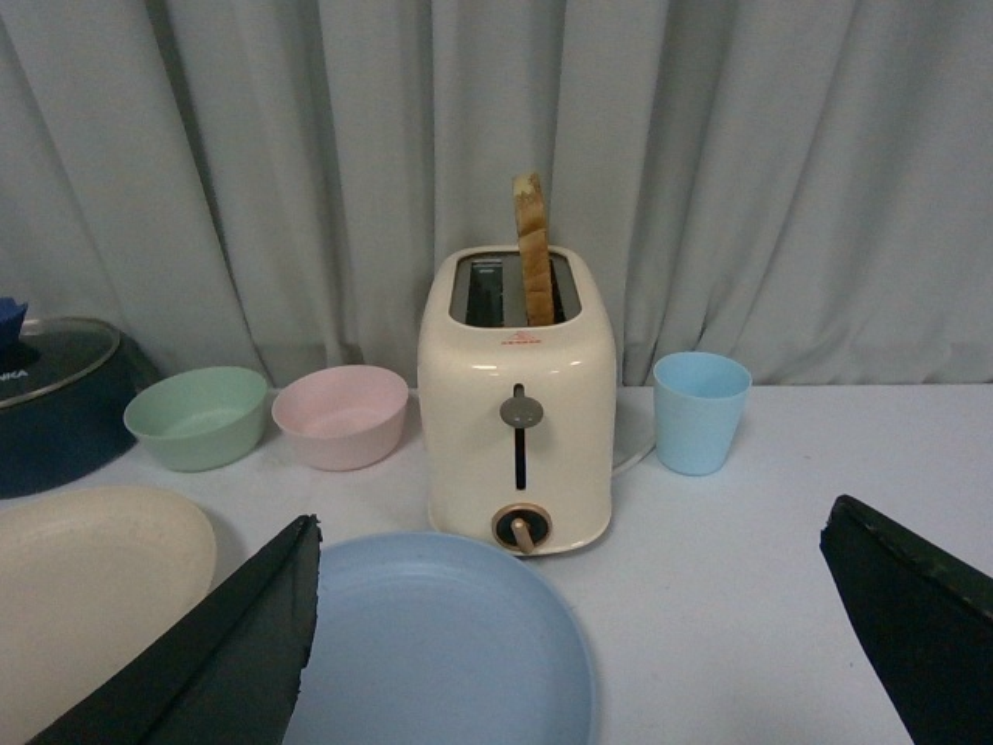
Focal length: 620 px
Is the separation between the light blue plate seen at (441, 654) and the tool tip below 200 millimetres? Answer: No
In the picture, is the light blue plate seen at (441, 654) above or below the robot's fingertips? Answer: Below
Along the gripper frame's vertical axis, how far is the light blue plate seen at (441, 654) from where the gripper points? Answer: 259 millimetres down
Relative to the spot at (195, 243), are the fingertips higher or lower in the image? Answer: Lower
